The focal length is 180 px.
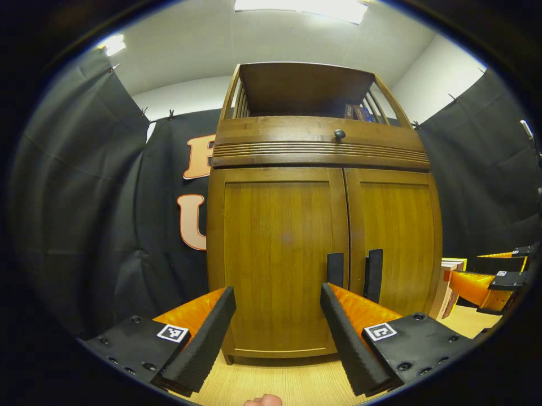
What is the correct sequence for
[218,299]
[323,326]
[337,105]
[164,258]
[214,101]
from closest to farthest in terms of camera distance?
1. [218,299]
2. [323,326]
3. [337,105]
4. [164,258]
5. [214,101]

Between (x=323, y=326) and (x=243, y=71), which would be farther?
(x=243, y=71)

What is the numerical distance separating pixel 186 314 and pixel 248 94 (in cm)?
91.4

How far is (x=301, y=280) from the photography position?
32.0 centimetres

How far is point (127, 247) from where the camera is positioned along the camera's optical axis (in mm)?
677

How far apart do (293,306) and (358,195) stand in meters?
0.295

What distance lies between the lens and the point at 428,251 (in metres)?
0.304

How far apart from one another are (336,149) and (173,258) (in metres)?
0.980

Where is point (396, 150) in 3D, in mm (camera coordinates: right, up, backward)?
(317, 155, -360)

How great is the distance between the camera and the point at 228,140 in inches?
15.23

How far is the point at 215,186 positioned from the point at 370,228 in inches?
13.28

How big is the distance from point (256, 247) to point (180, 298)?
89.0cm

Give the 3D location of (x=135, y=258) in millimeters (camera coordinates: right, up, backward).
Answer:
(-709, -322, -704)

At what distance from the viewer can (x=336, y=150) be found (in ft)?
1.205

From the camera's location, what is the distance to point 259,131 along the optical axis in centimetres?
39.0

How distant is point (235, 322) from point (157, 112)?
5.494ft

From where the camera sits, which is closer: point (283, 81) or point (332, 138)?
point (332, 138)

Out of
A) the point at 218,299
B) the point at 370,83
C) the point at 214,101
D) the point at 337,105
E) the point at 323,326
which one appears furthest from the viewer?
the point at 214,101

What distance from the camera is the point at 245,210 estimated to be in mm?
350

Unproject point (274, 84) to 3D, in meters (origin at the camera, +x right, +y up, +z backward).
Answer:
(0.008, 0.600, -0.640)

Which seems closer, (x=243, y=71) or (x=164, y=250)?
(x=243, y=71)

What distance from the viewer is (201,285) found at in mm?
830

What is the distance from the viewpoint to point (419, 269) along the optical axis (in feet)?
0.969
